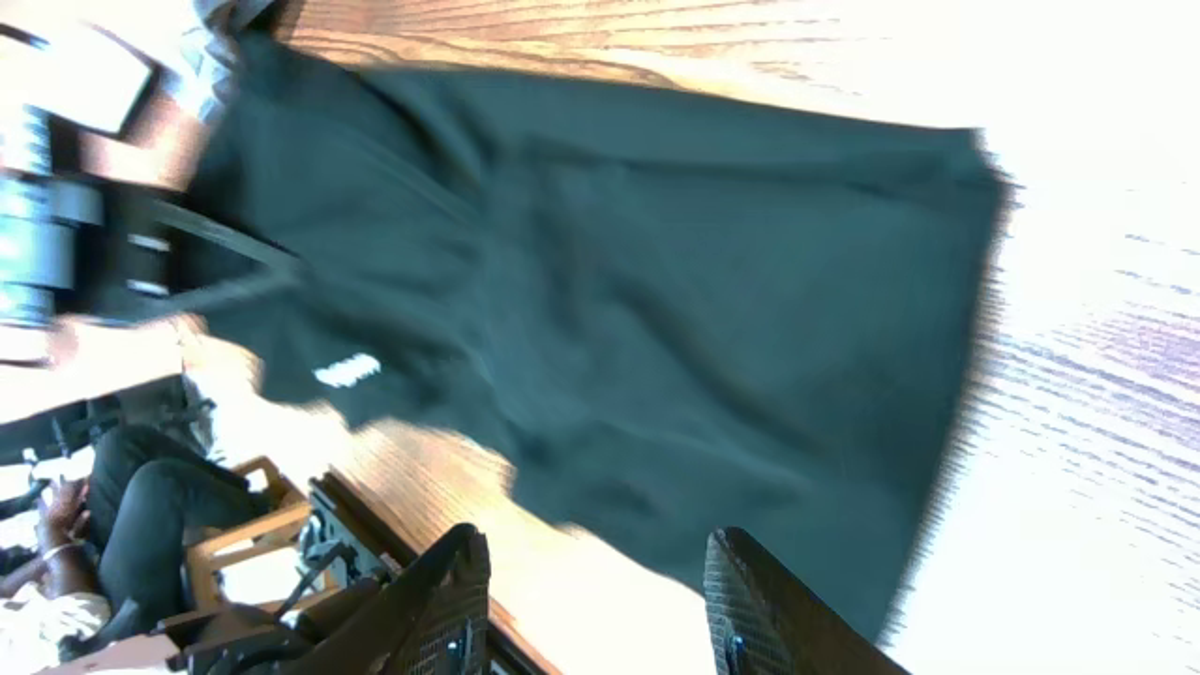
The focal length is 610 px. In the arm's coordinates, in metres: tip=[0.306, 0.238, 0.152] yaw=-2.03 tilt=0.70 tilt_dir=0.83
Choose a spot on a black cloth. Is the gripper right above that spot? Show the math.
Black cloth: pixel (644, 278)
Spot straight below the gripper: (881, 349)
Offset right in the picture ≈ -0.102 m
Offset up in the picture ≈ 0.015 m
Picture right, in the arm's axes = (cos(yaw), sin(yaw)) = (cos(-2.03), sin(-2.03)) = (-0.443, -0.896)
Picture up, in the arm's axes = (-sin(yaw), cos(yaw)) = (0.896, -0.443)
Move = offset right * picture right + offset up * picture up = -0.102 * (-0.443, -0.896) + 0.015 * (0.896, -0.443) = (0.059, 0.085) m
New position = tip + move = (0.306, 0.238) + (0.059, 0.085) = (0.365, 0.323) m
Distance to move = sqrt(0.059^2 + 0.085^2) = 0.103 m
Lined up (within 0.02 m)? 0.103 >= 0.02, so no
